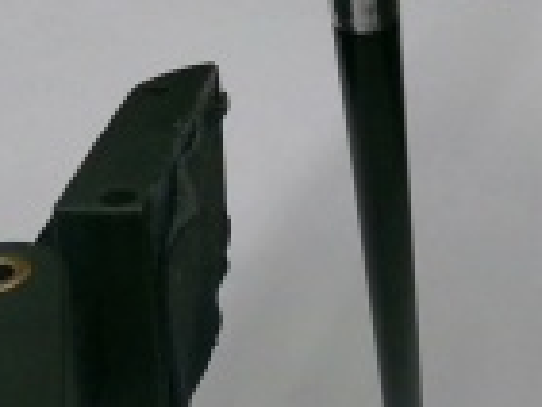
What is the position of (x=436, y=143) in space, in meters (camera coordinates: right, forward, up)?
(0.068, 0.336, 0.024)

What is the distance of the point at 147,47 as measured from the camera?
38.3 centimetres

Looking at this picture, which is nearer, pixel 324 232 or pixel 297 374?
pixel 297 374

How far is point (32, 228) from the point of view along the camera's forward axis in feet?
0.956

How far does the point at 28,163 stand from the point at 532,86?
0.219 m

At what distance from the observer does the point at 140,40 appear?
38.9 centimetres

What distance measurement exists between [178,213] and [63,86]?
285mm

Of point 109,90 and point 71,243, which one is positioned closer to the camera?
point 71,243

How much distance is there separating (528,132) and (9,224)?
20.6 centimetres

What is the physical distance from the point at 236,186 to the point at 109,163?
0.225 metres

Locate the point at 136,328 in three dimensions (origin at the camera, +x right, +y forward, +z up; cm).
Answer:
(-1.3, 8.1, -1.2)

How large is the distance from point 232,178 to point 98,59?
0.331 feet

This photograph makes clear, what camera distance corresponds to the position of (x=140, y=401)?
8.4cm

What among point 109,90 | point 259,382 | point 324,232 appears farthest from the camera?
point 109,90

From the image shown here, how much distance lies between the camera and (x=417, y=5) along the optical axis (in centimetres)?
42.6

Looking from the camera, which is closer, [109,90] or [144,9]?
[109,90]

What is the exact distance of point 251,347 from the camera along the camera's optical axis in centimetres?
25.5

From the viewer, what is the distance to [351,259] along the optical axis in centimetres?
28.4

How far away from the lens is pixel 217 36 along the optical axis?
393 mm

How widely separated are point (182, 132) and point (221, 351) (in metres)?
0.168

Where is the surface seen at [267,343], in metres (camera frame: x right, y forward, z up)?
(-0.001, 0.256, -0.042)

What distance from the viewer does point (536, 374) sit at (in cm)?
24.9

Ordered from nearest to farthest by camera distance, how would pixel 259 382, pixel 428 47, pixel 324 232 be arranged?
pixel 259 382 < pixel 324 232 < pixel 428 47
